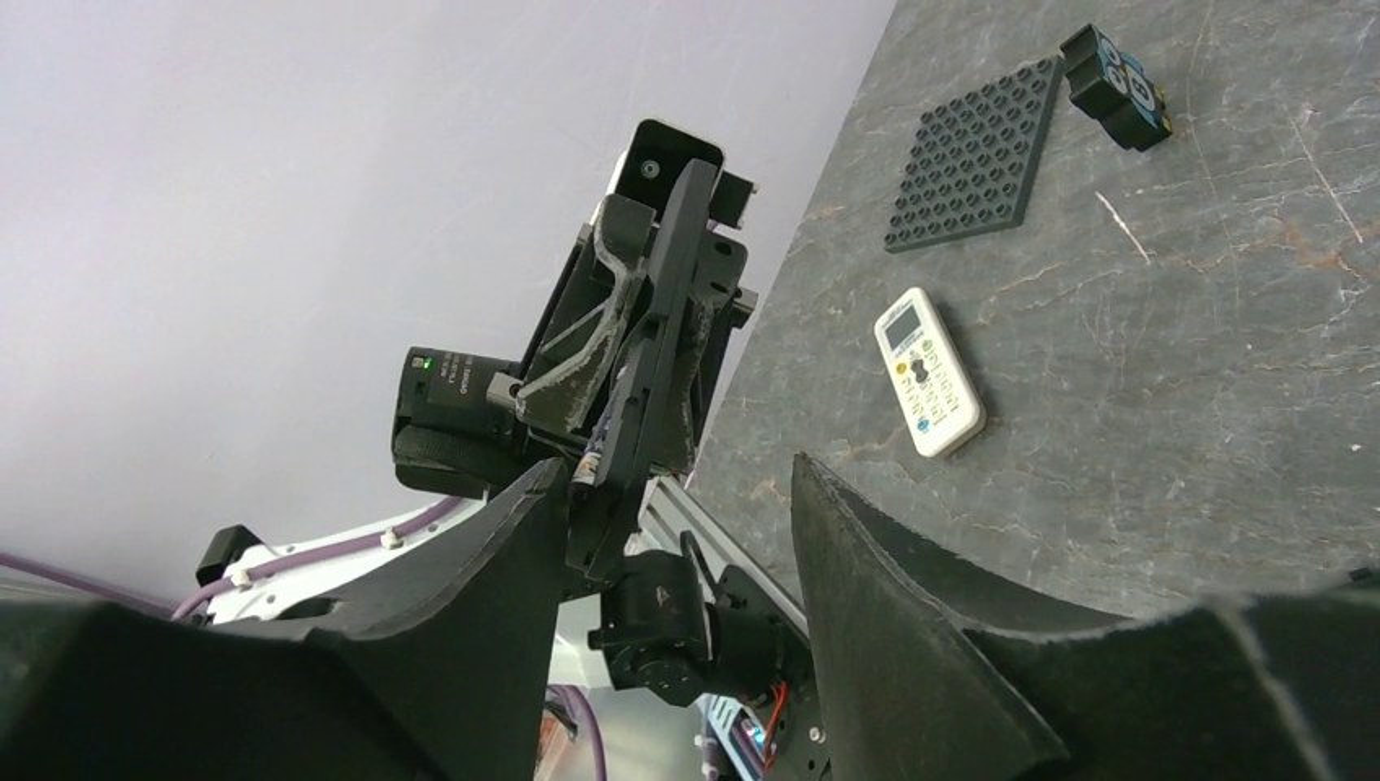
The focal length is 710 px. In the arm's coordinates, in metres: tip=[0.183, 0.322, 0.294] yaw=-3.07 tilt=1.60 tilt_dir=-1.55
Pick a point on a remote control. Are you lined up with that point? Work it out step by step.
Remote control: at (941, 405)
Going straight down, the gripper lands at: (1321, 710)
Offset right in the picture ≈ -0.093 m
Offset up in the picture ≈ 0.209 m
Picture right, in the arm's axes = (cos(yaw), sin(yaw)) = (cos(-3.07), sin(-3.07)) = (-0.997, -0.072)
Picture up, in the arm's axes = (-sin(yaw), cos(yaw)) = (0.072, -0.997)
Move = offset right · picture right + offset up · picture up = -0.093 · (-0.997, -0.072) + 0.209 · (0.072, -0.997) = (0.108, -0.202) m
Target = tip + move = (0.183, 0.322) + (0.108, -0.202) = (0.291, 0.120) m
Length of the move = √(0.108² + (-0.202)²) = 0.229 m
Lined up (within 0.02 m)? 0.229 ≥ 0.02, so no
